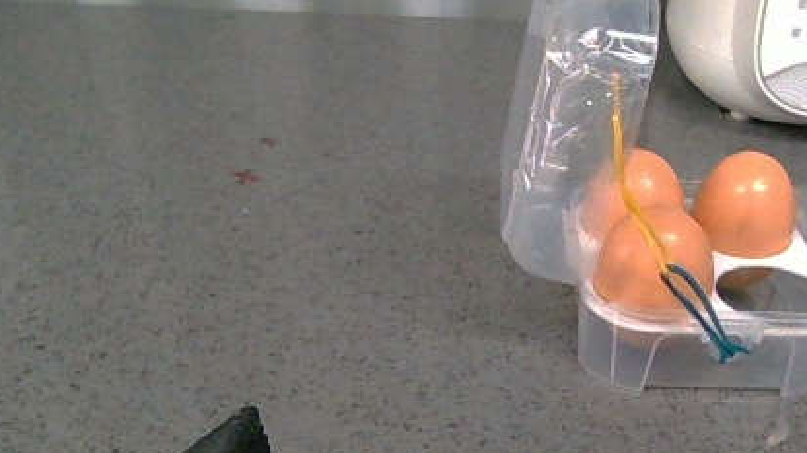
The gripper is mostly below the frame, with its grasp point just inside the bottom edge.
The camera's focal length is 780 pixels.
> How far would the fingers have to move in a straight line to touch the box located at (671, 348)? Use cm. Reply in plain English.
I estimate 17.4cm.
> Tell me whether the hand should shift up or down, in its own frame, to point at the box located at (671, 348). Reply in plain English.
It's down in the gripper's frame.
